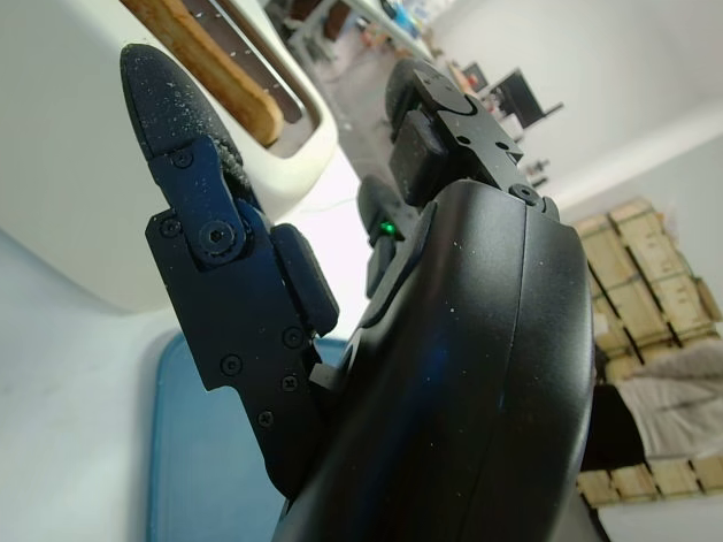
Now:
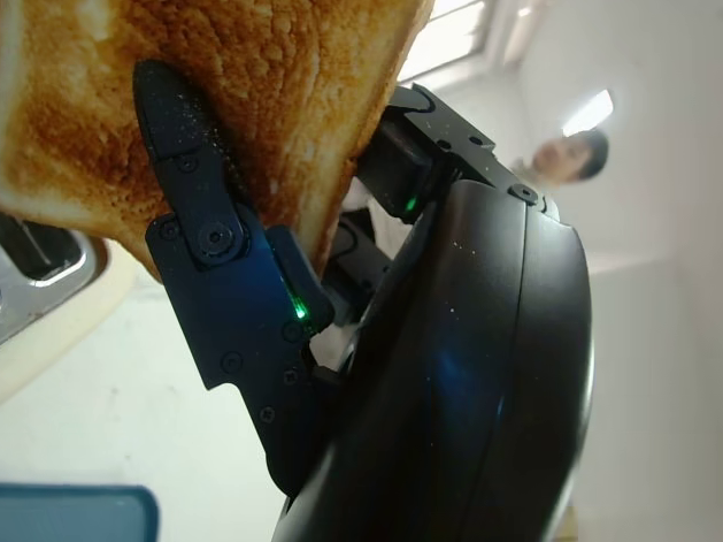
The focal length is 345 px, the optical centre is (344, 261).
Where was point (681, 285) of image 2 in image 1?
out of view
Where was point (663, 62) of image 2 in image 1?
out of view
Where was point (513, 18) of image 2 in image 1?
out of view
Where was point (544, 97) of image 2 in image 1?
out of view
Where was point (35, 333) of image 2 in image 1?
[305, 150]
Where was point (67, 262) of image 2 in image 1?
[297, 114]
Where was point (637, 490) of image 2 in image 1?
out of view
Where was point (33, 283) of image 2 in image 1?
[289, 123]
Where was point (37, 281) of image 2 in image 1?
[289, 123]
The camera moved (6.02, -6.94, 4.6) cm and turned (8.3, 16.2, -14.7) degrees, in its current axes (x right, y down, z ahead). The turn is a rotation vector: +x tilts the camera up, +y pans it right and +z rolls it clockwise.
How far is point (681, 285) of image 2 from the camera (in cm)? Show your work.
Same point in image 1: out of view, so can't triangulate
Depth by eye ~ 252.8 cm
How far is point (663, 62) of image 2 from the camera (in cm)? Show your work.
Same point in image 1: out of view, so can't triangulate
Depth by eye ~ 255.5 cm
